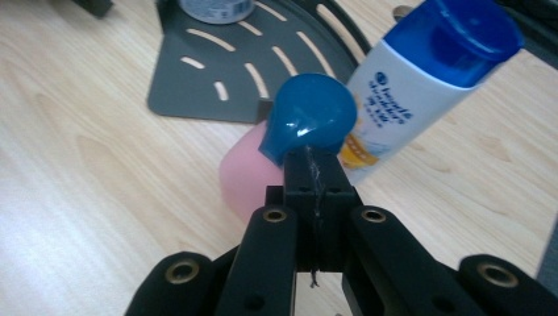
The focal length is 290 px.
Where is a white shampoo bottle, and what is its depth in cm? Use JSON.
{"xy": [402, 104], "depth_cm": 15.5}
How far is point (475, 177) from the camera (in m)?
0.289
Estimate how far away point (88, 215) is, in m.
0.218
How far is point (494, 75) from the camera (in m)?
0.357
